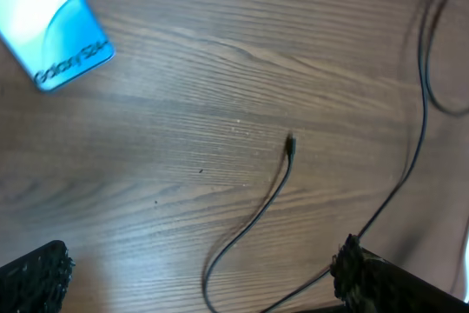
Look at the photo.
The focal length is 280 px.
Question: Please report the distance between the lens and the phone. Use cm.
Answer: About 23.6 centimetres.

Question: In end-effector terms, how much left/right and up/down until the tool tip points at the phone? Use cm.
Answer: 13.4 centimetres left and 6.3 centimetres up.

